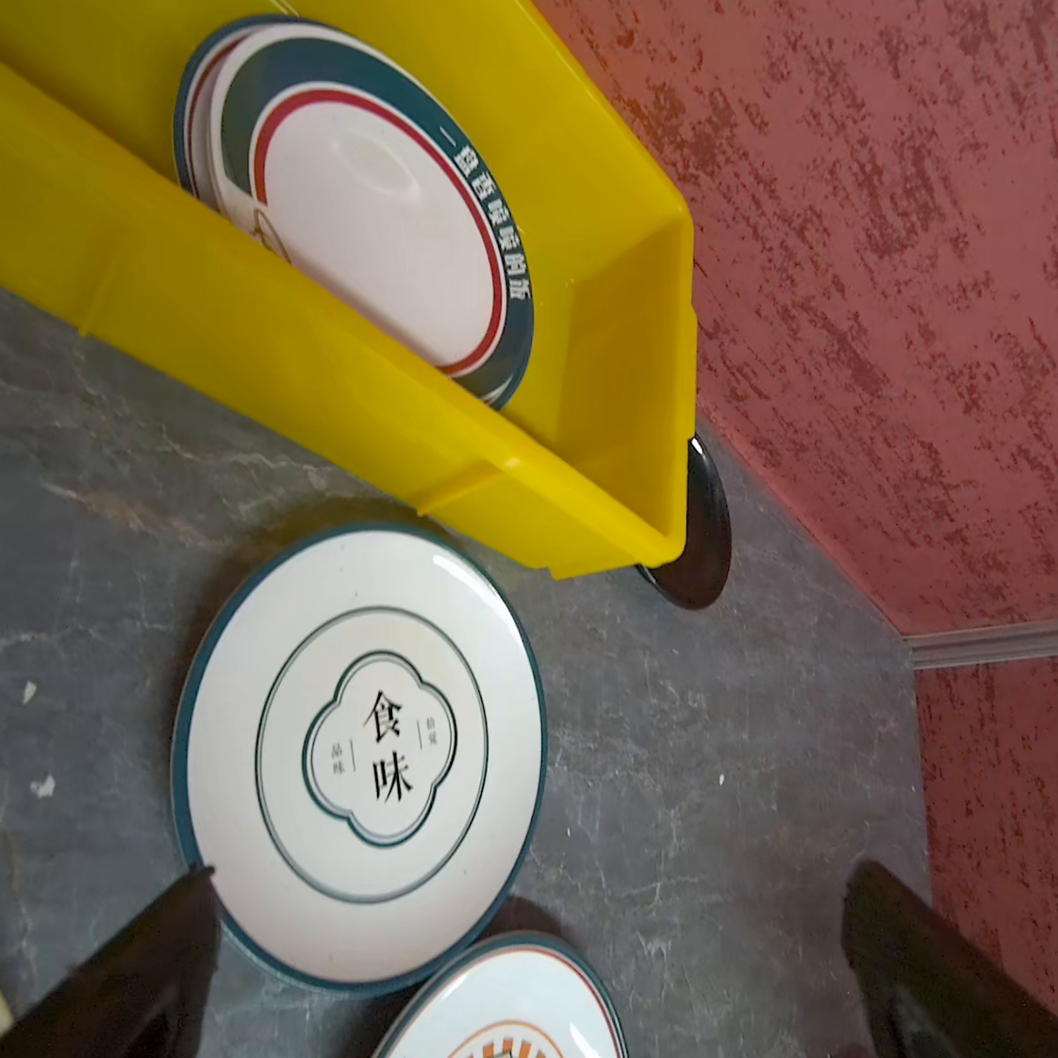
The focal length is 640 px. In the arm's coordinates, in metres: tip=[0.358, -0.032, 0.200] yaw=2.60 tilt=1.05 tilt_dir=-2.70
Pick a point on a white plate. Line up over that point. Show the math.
White plate: at (504, 1035)
Where the gripper would land: (145, 837)
Error right in the image ≈ 0.164 m
Error up in the image ≈ -0.089 m
Image right, in the arm's axes = (cos(yaw), sin(yaw)) = (cos(2.60), sin(2.60)) = (-0.857, 0.516)
Image up, in the arm's axes = (-sin(yaw), cos(yaw)) = (-0.516, -0.857)
Move = error right · image right + error up · image up = 0.164 · (-0.857, 0.516) + (-0.089) · (-0.516, -0.857) = (-0.095, 0.161) m
Target = tip + move = (0.358, -0.032) + (-0.095, 0.161) = (0.263, 0.129) m
Distance to move = √((-0.095)² + 0.161²) = 0.187 m
Lined up already (within 0.02 m)? 0.187 ≥ 0.02, so no
